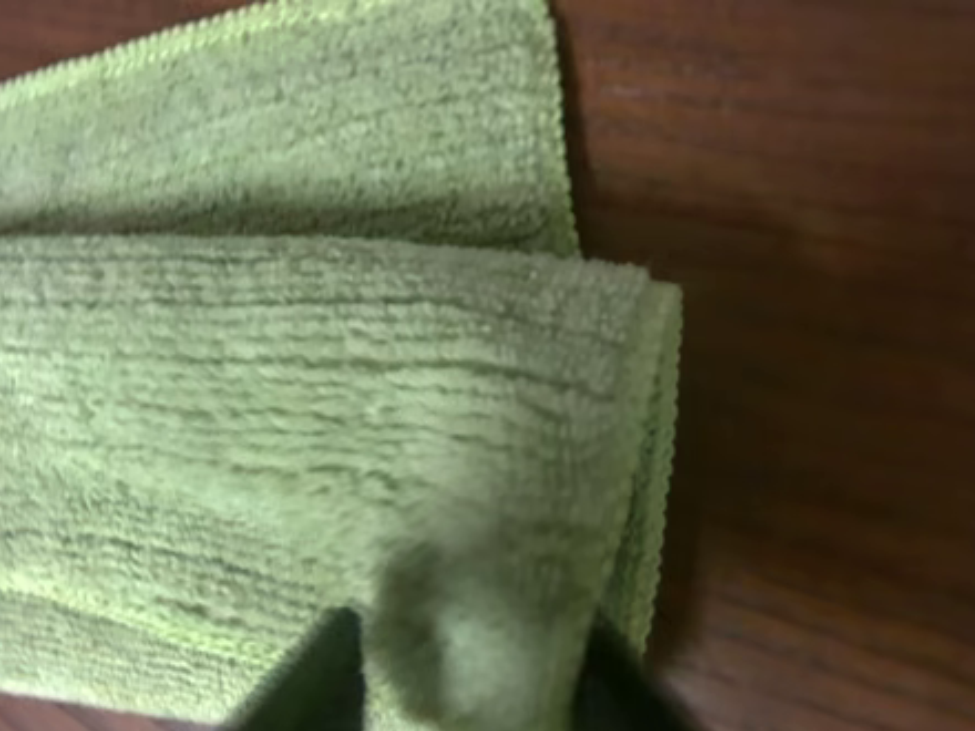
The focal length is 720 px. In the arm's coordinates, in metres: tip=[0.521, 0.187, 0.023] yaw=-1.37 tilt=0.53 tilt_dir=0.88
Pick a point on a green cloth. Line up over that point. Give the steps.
Green cloth: pixel (204, 375)
Spot straight below the gripper: (450, 659)
Offset right in the picture ≈ -0.041 m
Offset up in the picture ≈ 0.037 m
Picture right, in the arm's axes = (cos(yaw), sin(yaw)) = (cos(-1.37), sin(-1.37)) = (0.199, -0.980)
Picture up, in the arm's axes = (-sin(yaw), cos(yaw)) = (0.980, 0.199)
Move = offset right · picture right + offset up · picture up = -0.041 · (0.199, -0.980) + 0.037 · (0.980, 0.199) = (0.028, 0.048) m
Goal = tip + move = (0.521, 0.187) + (0.028, 0.048) = (0.549, 0.235) m
Distance to move = √(0.028² + 0.048²) = 0.056 m
Lined up already (within 0.02 m)? 0.056 ≥ 0.02, so no
